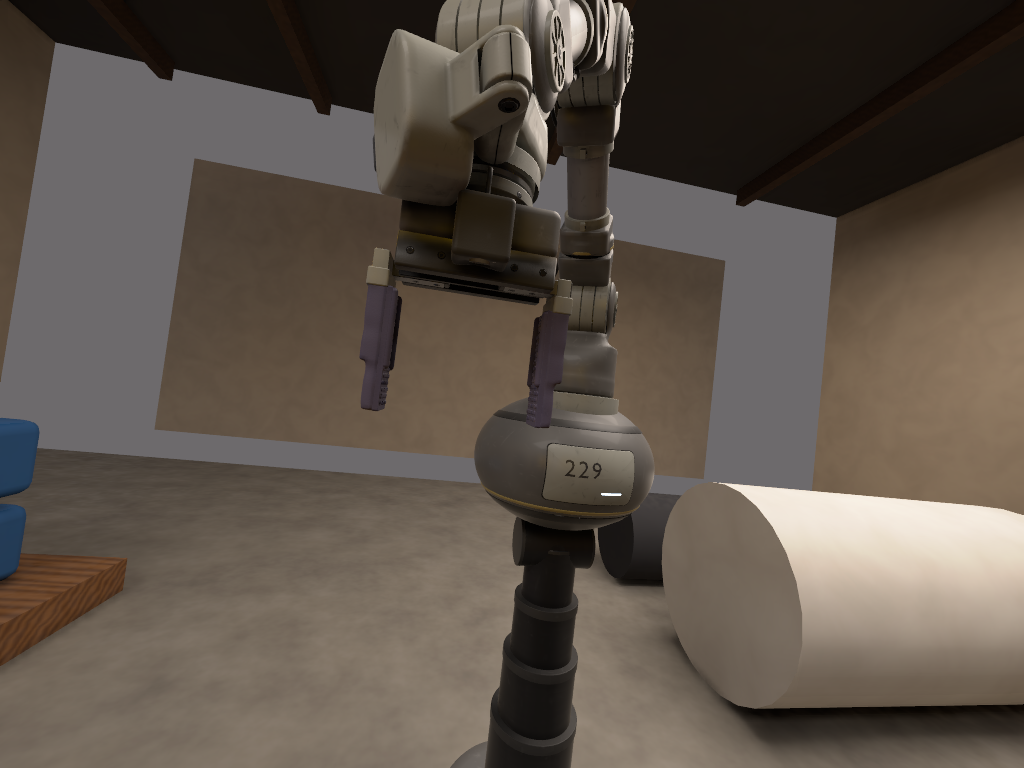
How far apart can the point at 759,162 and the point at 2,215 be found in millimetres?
7552

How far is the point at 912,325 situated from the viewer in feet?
14.261

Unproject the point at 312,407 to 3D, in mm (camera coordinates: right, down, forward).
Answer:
(-3195, 376, 6345)

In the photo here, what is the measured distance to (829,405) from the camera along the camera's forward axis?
5.169 m

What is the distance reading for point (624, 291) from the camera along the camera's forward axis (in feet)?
23.841

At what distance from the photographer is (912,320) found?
4.352m

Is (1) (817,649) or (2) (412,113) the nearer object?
(2) (412,113)

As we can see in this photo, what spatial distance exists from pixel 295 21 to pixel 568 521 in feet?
14.744

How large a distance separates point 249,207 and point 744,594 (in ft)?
25.470

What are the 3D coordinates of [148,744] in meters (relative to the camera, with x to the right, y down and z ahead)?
(-1.040, 1.031, 1.133)

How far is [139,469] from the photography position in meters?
3.818

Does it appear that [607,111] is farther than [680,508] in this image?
No

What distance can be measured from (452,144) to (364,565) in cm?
264.8

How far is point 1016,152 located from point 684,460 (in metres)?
5.380

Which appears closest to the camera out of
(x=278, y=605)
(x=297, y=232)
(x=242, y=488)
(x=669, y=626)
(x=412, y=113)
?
(x=412, y=113)

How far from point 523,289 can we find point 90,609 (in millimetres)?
2516

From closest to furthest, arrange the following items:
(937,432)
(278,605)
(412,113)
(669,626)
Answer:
1. (412,113)
2. (278,605)
3. (669,626)
4. (937,432)

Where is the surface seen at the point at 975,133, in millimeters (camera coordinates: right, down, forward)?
(4315, -2332, 3688)

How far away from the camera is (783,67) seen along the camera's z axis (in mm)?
3246

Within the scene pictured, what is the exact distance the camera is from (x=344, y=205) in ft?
21.228

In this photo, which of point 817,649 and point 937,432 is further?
point 937,432

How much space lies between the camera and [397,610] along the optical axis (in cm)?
195.1

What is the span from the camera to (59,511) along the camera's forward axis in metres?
2.643
